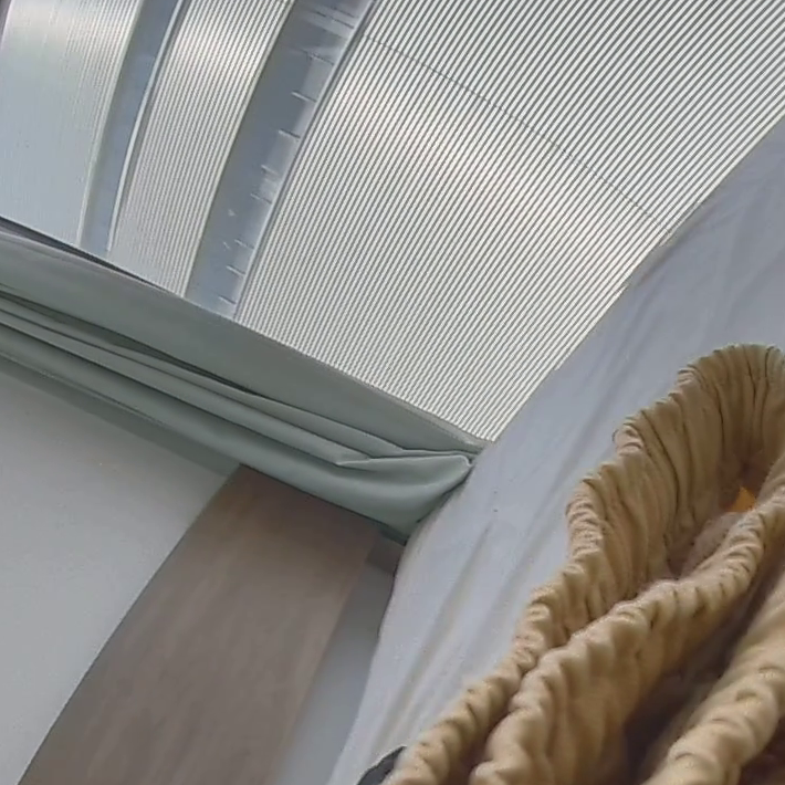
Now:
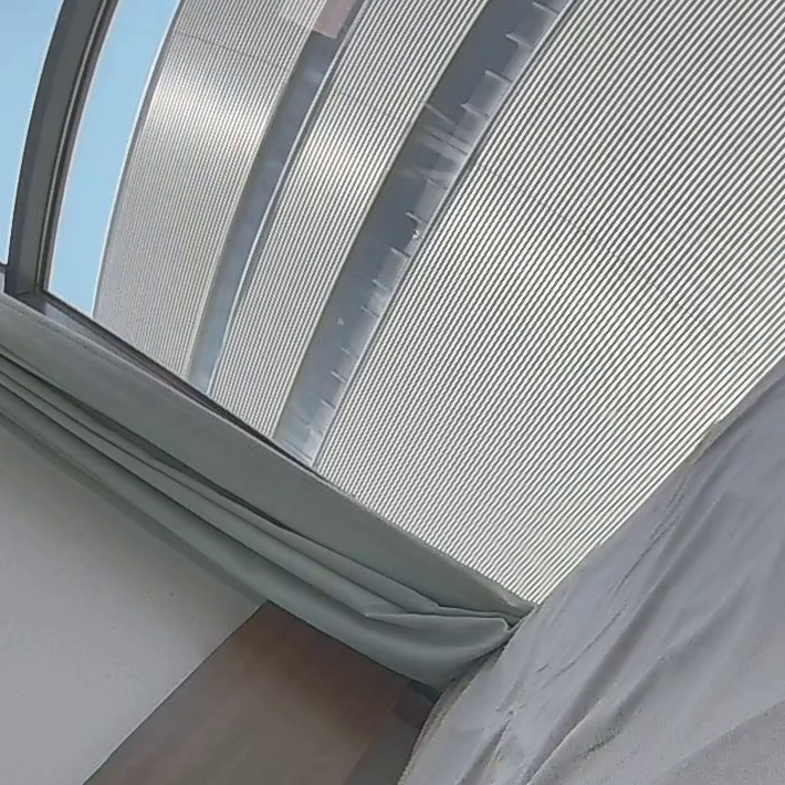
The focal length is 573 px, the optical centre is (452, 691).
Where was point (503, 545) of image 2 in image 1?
[457, 388]
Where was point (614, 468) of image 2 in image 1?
[553, 309]
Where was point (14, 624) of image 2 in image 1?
[0, 521]
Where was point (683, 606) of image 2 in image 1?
[635, 389]
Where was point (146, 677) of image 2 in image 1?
[137, 549]
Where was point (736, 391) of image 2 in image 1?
[658, 236]
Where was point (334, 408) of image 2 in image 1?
[287, 276]
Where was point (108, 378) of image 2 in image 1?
[59, 275]
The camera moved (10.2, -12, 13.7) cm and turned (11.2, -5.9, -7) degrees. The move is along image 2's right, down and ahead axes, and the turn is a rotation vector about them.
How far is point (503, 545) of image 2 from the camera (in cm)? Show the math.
Same point in image 1: (457, 388)
Lens distortion: too large to triangulate
Depth by eye ≈ 113.3 cm
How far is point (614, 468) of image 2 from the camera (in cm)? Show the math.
Same point in image 1: (553, 309)
Lens distortion: too large to triangulate
Depth by eye ≈ 97.5 cm
